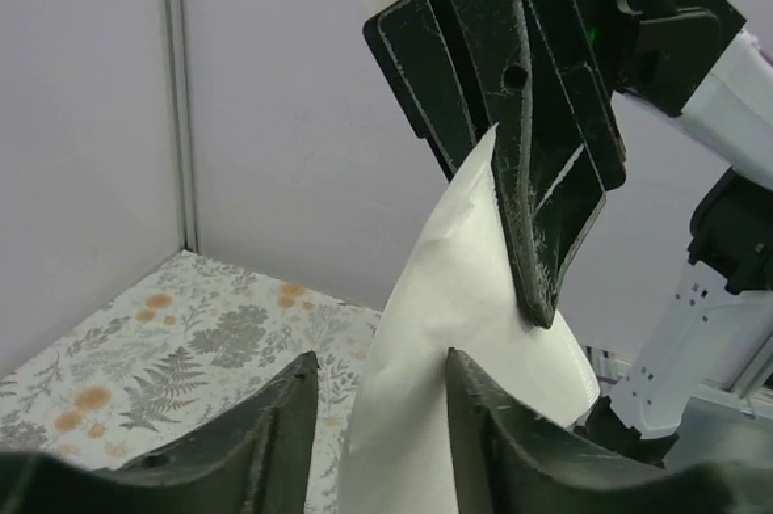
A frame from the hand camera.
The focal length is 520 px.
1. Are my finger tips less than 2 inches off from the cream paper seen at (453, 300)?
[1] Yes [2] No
[1]
